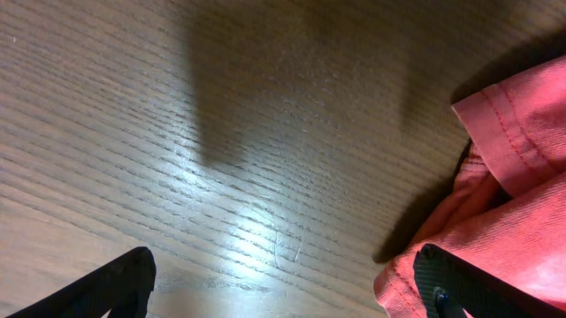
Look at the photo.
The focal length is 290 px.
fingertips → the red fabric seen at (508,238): 0.090m
